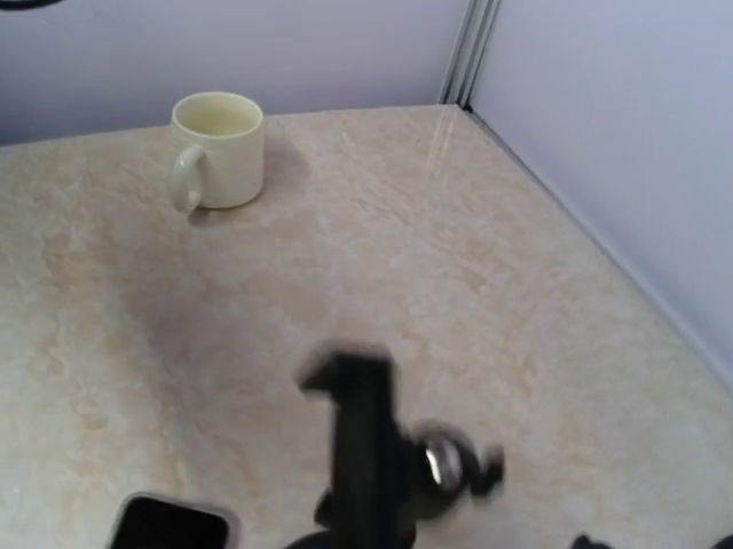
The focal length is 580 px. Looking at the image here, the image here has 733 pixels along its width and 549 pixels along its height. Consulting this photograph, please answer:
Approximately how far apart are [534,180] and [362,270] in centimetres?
34.4

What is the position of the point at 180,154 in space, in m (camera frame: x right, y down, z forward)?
(-0.172, -0.115, 0.538)

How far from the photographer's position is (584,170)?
2.326 feet

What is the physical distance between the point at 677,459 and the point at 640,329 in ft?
0.507

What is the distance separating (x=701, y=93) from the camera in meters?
0.538

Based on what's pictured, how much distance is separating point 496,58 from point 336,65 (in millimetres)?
239

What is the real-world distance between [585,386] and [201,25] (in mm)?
589

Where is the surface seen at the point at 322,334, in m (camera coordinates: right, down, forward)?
(-0.033, 0.051, 0.496)

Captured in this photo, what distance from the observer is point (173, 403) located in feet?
1.380

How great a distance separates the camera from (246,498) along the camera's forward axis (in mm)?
379

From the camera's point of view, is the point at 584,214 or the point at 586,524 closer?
the point at 586,524

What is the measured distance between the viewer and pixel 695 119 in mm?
551

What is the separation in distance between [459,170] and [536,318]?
246 millimetres

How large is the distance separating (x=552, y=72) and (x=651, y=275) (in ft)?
0.964

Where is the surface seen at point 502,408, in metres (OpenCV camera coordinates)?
(0.118, 0.112, 0.472)

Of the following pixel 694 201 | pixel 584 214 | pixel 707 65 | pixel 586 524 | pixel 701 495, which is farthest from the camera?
pixel 584 214

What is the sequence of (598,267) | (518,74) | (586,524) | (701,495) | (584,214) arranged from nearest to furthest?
(586,524)
(701,495)
(598,267)
(584,214)
(518,74)

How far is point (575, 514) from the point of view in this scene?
1.347ft

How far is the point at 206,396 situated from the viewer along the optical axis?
431 mm

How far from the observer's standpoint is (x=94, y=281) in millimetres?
488

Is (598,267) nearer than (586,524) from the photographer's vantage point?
No

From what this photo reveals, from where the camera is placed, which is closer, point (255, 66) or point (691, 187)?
point (691, 187)

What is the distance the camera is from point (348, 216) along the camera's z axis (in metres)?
0.617
